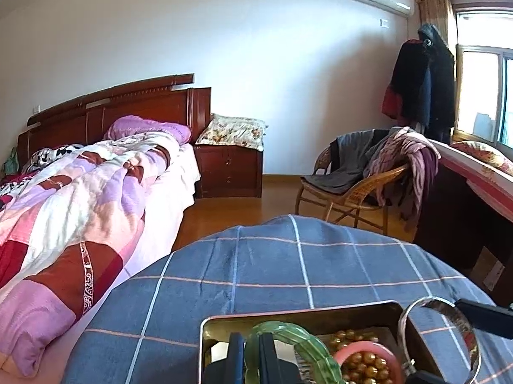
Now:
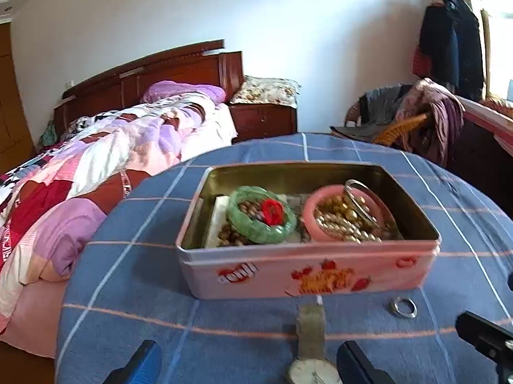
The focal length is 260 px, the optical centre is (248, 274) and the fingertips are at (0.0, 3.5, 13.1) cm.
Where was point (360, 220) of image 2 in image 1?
[379, 382]
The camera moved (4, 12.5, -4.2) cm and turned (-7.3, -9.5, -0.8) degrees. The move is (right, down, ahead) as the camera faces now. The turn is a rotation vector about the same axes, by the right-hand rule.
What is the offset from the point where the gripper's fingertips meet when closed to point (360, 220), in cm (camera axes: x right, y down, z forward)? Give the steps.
In image 1: (379, 382)
Lens distortion: too large to triangulate
Depth ≈ 22.8 cm
Right of the camera ≈ 10.7 cm
Down from the camera ≈ -5.2 cm
Offset = (right, down, depth) - fingertips = (10.7, -5.2, 22.8) - (0.0, 3.5, 13.1) = (10.7, -8.7, 9.7) cm
If I closed now, would that point be between the fingertips? no
